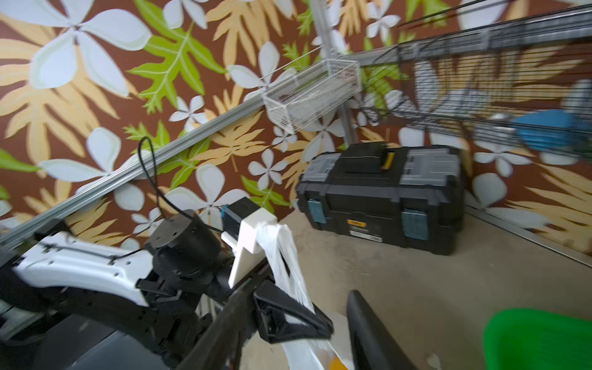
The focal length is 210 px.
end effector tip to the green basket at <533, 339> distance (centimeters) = 43.2
